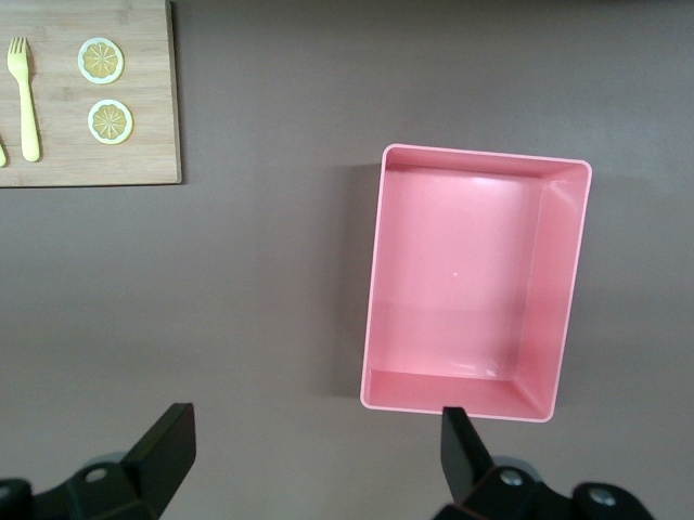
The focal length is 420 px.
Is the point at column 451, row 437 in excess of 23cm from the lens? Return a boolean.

false

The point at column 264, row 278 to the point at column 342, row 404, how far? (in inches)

~8.7in

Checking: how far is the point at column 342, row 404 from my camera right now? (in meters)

~0.625m

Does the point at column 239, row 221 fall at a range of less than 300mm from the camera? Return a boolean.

false

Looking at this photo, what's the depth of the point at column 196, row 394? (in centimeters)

~62.6cm

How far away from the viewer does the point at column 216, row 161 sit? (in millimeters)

~581mm

